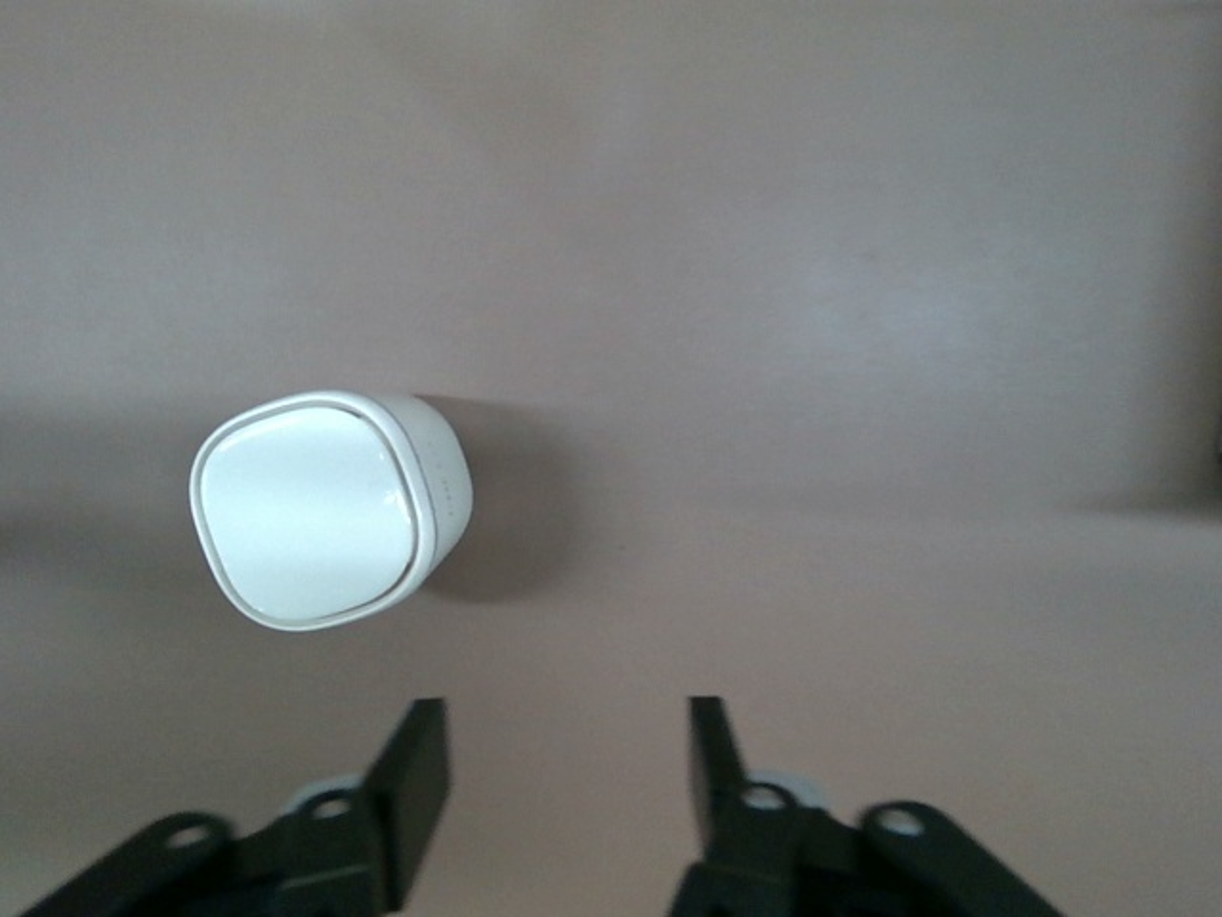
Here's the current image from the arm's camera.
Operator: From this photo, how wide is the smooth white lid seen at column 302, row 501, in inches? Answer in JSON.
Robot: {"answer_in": 4.8}
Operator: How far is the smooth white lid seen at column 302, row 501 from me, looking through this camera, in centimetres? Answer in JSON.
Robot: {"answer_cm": 40.6}
